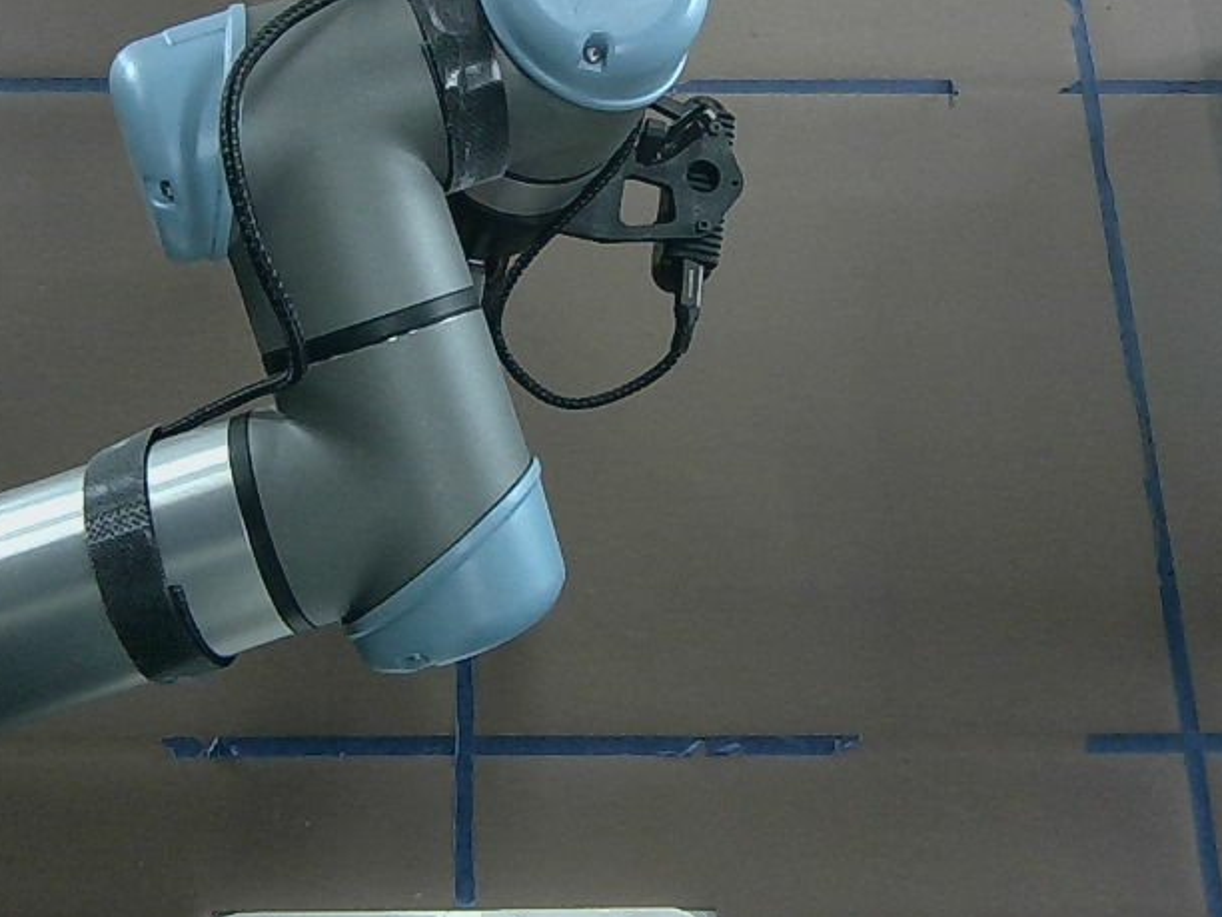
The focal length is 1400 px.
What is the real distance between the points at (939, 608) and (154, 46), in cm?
56.5
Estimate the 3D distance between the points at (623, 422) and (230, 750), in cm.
28.4
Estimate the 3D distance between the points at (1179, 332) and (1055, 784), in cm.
27.9
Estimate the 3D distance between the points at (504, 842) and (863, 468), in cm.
29.1
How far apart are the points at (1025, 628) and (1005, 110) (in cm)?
32.2
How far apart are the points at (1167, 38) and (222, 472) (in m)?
0.738
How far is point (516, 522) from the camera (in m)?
0.442
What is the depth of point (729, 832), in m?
0.743
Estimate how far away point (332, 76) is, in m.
0.437
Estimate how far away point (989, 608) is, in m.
0.788
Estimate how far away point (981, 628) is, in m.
0.785
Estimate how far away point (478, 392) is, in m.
0.446
